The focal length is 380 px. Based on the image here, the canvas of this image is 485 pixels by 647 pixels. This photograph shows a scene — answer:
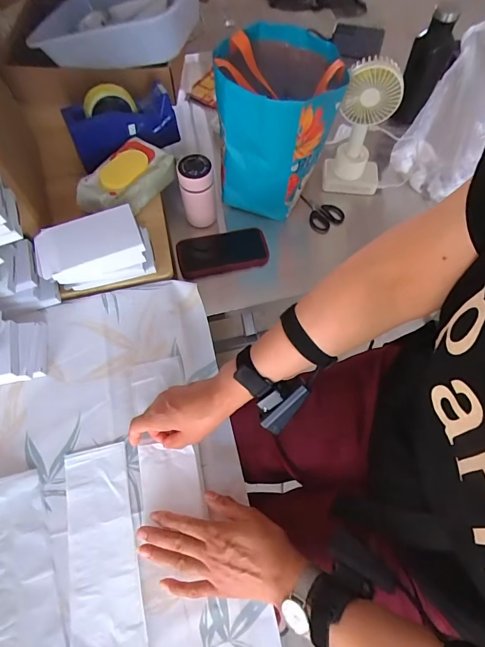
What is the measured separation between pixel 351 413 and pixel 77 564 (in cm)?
40.1

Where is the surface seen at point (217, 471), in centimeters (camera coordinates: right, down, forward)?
(-3.5, 20.3, 51.4)

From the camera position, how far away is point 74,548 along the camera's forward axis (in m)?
0.476

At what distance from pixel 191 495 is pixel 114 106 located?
0.705 meters

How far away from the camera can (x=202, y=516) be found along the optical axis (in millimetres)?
481

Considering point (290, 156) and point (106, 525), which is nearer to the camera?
point (106, 525)

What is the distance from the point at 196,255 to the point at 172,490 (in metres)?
0.523

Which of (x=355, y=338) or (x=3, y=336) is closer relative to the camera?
(x=355, y=338)

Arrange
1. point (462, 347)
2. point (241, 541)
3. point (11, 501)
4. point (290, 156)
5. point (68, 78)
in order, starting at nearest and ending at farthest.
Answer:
point (462, 347) → point (241, 541) → point (11, 501) → point (290, 156) → point (68, 78)

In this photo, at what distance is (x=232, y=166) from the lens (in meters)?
0.712

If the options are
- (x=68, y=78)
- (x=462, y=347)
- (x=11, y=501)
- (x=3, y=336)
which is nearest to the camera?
(x=462, y=347)

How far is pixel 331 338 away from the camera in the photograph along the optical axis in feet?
1.294

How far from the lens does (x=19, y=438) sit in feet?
1.747

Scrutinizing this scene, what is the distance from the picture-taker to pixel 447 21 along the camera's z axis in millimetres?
730

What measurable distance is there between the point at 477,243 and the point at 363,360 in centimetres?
26.3

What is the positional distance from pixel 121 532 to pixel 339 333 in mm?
373

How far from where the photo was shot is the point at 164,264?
0.667m

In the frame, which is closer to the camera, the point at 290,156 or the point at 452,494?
the point at 452,494

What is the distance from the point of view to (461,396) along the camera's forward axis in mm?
275

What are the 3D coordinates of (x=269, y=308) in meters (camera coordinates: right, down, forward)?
(0.052, -0.029, 0.717)

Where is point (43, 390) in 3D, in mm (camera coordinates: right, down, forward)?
(-302, 102, 570)

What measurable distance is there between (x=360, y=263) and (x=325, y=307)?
0.054 meters

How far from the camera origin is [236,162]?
27.13 inches
